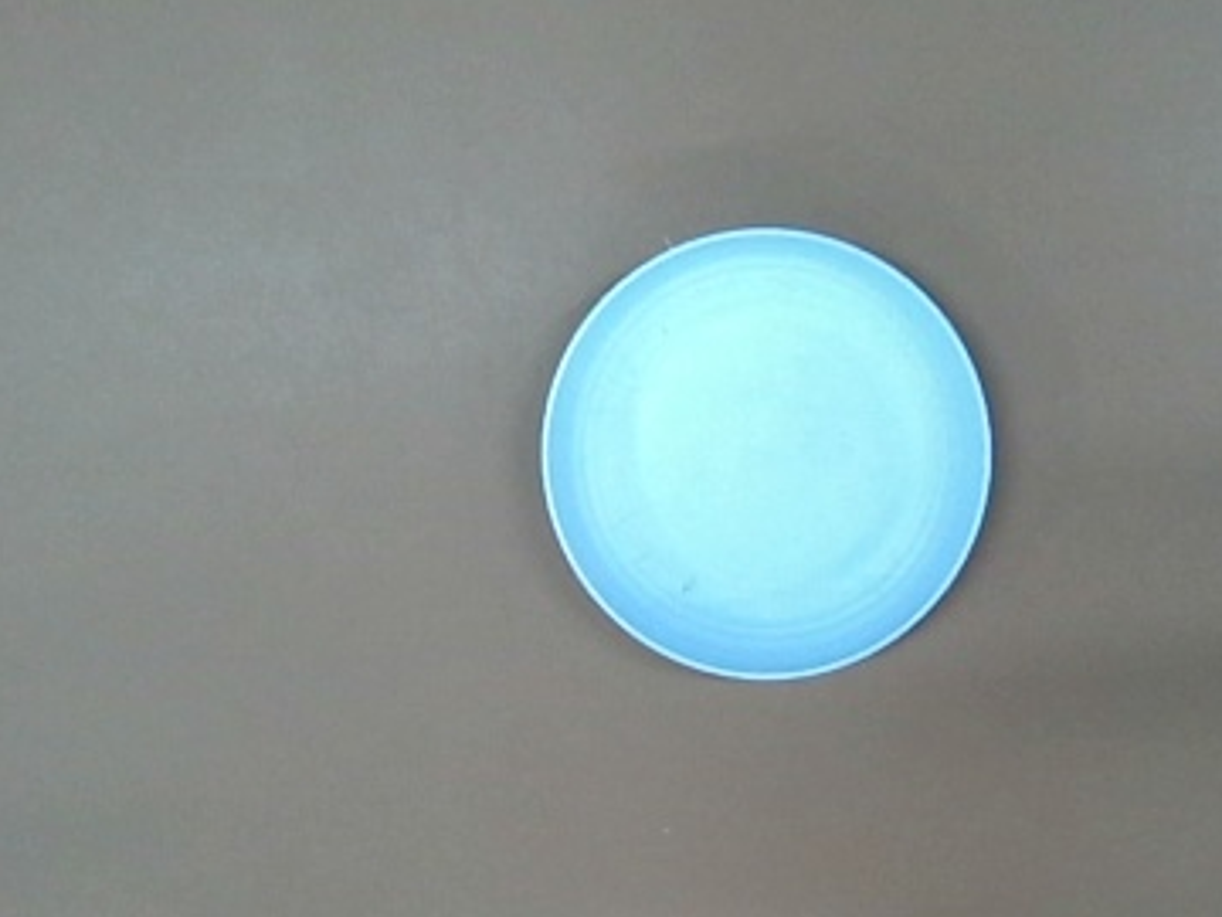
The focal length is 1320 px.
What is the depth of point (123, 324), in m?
0.598
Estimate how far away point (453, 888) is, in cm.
65.3
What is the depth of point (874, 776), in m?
0.635
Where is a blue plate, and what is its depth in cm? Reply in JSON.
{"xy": [768, 429], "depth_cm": 59.6}
